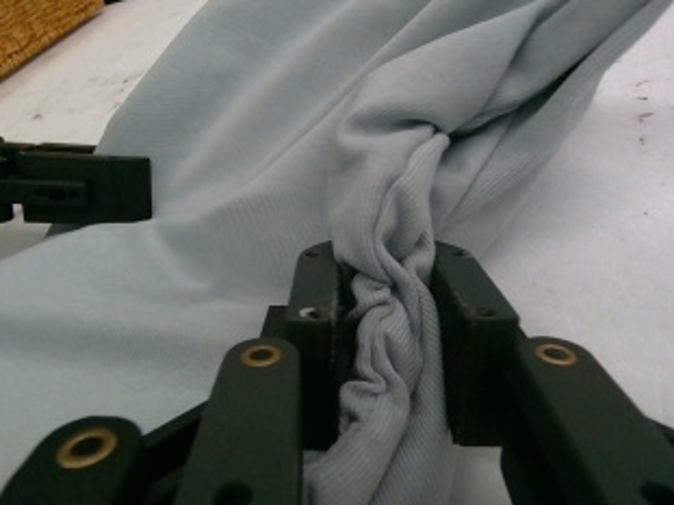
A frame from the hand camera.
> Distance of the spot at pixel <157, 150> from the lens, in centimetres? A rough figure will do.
17 centimetres
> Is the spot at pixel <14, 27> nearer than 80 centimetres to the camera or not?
yes
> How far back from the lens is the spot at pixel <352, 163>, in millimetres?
94 millimetres
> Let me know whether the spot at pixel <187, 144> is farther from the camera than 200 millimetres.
no
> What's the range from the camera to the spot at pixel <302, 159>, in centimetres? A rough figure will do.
13 centimetres
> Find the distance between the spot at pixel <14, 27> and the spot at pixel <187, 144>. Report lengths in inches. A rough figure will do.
17 inches
